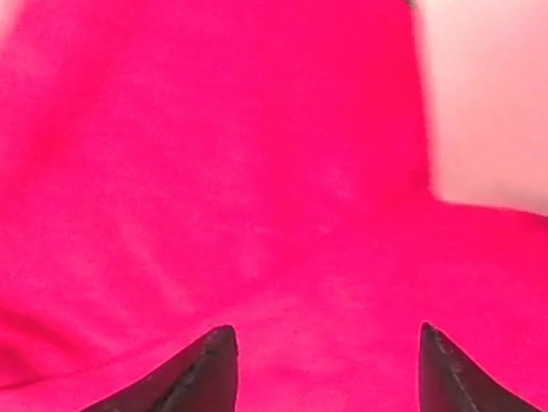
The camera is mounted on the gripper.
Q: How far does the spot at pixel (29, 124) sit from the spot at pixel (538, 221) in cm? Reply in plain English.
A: The spot at pixel (538, 221) and the spot at pixel (29, 124) sit about 16.2 centimeters from each other.
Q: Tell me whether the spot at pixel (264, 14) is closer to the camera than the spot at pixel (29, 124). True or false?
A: true
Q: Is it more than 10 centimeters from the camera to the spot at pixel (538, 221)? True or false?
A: true
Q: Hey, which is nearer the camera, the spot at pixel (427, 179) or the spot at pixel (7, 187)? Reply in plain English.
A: In the comparison between the spot at pixel (427, 179) and the spot at pixel (7, 187), the closer to the camera is the spot at pixel (427, 179).
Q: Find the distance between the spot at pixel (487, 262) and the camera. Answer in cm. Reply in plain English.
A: The z-distance from the camera to the spot at pixel (487, 262) is 18.9 centimeters.
